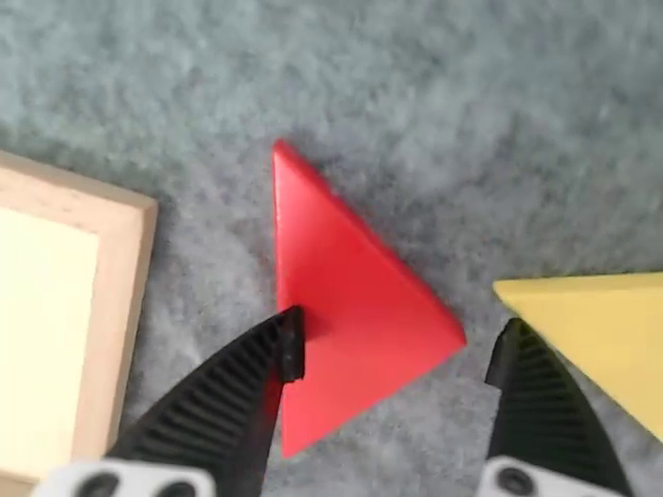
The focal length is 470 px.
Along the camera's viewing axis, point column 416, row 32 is 10.1 cm out.
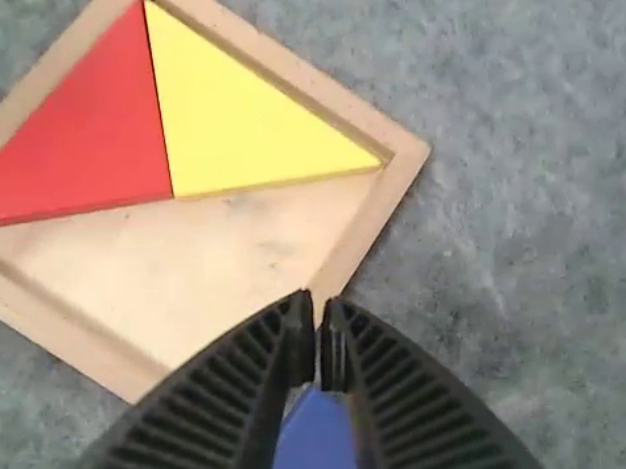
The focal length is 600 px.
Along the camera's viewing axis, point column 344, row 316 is 12.1 cm out.
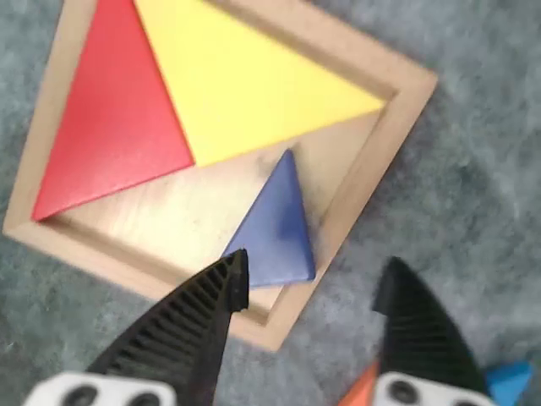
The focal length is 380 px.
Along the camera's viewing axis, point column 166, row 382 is 7.7 cm out.
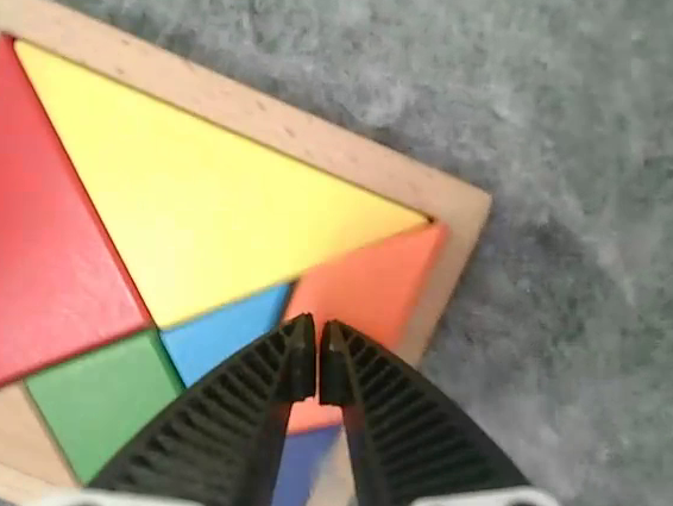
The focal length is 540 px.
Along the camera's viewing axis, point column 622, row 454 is 14.4 cm out.
